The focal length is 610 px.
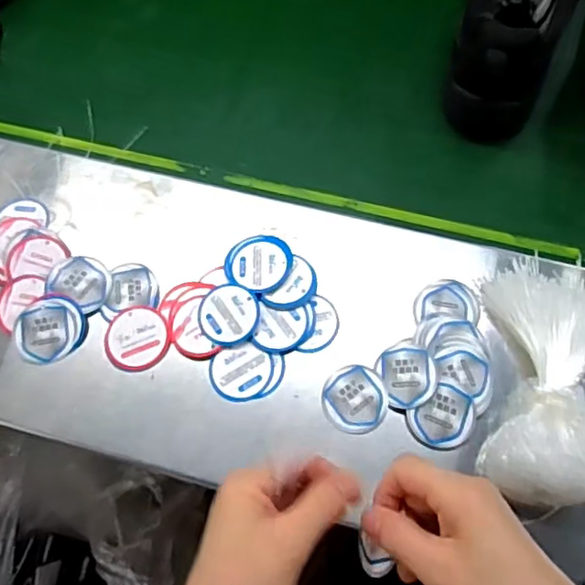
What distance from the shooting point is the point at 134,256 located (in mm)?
516

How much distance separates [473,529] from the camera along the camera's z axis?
320mm

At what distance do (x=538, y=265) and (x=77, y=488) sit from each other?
0.480 metres

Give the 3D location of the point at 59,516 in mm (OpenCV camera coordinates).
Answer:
(-227, 216, 634)

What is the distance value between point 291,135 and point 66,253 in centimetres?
23.4

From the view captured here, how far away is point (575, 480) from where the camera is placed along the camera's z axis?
0.401m

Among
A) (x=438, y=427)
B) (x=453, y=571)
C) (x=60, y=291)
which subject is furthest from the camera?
(x=60, y=291)

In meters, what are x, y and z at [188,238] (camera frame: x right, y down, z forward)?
(-0.089, -0.047, 0.523)

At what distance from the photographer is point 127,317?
19.41 inches

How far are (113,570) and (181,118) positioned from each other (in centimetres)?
42.0

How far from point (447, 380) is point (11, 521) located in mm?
368

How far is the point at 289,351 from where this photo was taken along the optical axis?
1.579 feet

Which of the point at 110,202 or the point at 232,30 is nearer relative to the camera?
the point at 110,202

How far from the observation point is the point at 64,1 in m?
0.665

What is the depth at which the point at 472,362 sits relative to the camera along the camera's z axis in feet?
1.514

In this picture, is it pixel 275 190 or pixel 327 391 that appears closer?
pixel 327 391

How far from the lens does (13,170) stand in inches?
21.63

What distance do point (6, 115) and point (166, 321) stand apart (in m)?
0.315

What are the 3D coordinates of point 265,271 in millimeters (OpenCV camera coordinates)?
(-21, -18, 497)

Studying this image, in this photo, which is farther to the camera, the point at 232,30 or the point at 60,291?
the point at 232,30

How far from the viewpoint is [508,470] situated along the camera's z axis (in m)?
0.415

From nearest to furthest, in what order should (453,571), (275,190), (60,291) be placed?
(453,571), (60,291), (275,190)

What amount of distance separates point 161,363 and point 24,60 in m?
0.394
